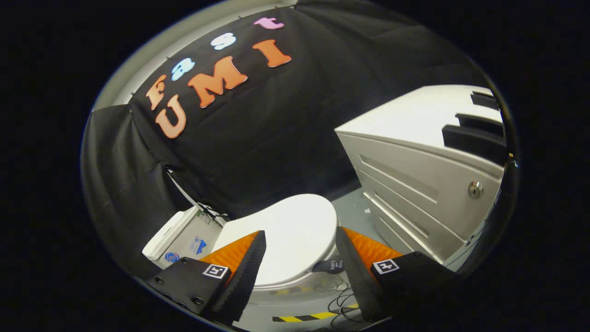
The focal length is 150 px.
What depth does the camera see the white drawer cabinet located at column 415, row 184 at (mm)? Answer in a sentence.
From where the picture was taken, the white drawer cabinet located at column 415, row 184 is about 191mm away.
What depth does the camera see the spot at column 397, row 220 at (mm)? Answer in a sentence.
From where the picture was taken, the spot at column 397, row 220 is about 331mm away.
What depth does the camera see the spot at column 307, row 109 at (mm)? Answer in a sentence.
From where the picture was taken, the spot at column 307, row 109 is about 888mm away.
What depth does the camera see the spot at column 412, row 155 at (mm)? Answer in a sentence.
From where the picture was taken, the spot at column 412, row 155 is about 165mm away.
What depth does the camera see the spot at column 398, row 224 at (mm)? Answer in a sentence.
From where the picture was taken, the spot at column 398, row 224 is about 317mm away.
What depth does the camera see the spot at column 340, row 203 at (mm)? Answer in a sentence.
From where the picture was taken, the spot at column 340, row 203 is about 1131mm away.
